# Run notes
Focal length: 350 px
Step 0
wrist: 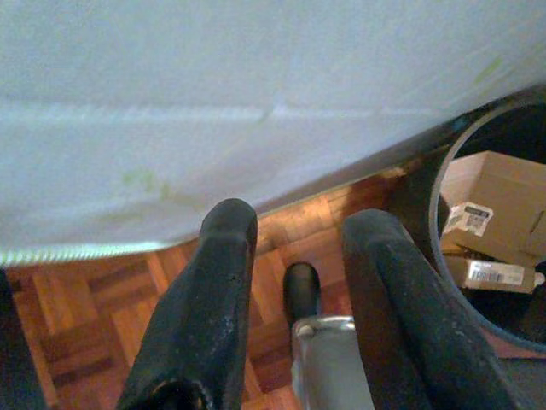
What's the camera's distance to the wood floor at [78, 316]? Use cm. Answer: 66.0
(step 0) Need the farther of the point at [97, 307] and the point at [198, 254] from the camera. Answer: point at [97, 307]
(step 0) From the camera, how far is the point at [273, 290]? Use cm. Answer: 65.8
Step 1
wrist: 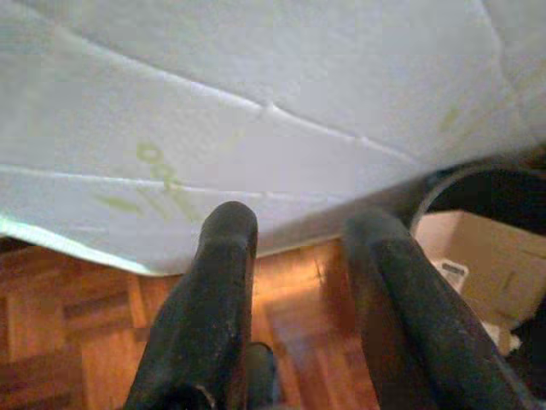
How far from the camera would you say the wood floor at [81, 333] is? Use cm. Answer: 63.8
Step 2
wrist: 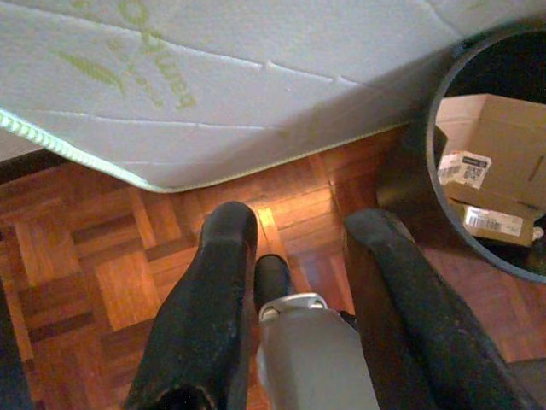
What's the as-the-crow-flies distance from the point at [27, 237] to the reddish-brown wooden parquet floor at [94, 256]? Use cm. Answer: 13.4
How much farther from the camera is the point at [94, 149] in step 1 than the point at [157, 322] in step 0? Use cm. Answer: 12.9
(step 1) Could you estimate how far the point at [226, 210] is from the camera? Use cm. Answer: 9.8
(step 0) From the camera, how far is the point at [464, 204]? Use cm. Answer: 51.1
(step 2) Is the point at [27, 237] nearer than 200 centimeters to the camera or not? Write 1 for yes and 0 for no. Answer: 1
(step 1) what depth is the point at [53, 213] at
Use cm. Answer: 25.8
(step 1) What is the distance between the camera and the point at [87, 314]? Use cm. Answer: 64.7
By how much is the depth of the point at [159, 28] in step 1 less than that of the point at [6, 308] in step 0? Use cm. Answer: 52.6
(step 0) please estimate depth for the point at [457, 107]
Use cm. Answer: 32.1
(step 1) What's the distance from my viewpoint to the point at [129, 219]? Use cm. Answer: 30.6
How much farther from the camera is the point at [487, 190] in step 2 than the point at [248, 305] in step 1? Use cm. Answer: 43.6
